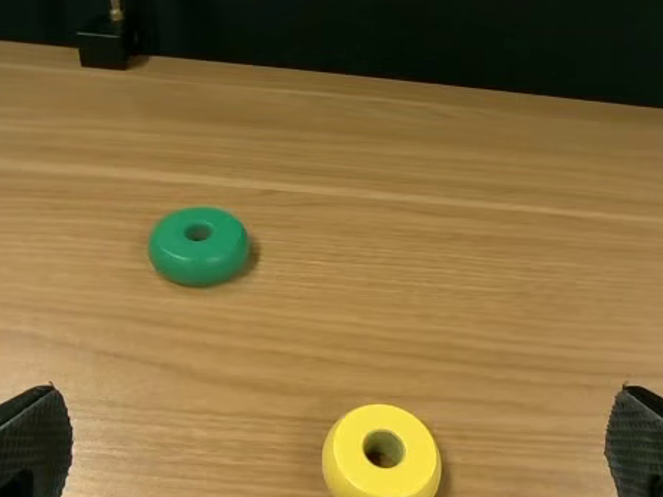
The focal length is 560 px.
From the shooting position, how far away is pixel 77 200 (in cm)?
37.7

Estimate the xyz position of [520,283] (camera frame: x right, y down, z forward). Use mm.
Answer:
(119, 22, 353)

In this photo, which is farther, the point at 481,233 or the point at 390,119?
the point at 390,119

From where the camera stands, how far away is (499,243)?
0.384 meters

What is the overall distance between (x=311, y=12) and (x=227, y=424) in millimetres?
550

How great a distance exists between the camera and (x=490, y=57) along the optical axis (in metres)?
0.678

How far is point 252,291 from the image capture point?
0.326 m

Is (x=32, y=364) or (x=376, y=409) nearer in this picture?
(x=376, y=409)

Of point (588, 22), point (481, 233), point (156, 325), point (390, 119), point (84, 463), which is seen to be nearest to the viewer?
point (84, 463)

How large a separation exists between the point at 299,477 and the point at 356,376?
6.1cm

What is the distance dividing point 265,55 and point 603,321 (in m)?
0.531

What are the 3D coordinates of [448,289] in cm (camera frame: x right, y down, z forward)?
(7.1, 2.5, 34.3)

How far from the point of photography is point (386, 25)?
0.668m

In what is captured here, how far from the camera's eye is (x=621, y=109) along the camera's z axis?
592mm

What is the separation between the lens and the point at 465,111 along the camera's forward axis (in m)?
0.547

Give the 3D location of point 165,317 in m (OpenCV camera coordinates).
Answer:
(-0.089, 0.037, 0.304)

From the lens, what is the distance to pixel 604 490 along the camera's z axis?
25.0cm

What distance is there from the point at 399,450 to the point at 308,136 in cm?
30.5

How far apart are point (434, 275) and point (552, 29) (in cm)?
45.7

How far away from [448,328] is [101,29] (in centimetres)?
44.9

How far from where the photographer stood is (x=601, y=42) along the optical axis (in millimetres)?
655

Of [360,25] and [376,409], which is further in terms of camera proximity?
[360,25]

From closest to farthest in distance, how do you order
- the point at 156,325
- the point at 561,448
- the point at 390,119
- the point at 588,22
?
the point at 561,448
the point at 156,325
the point at 390,119
the point at 588,22
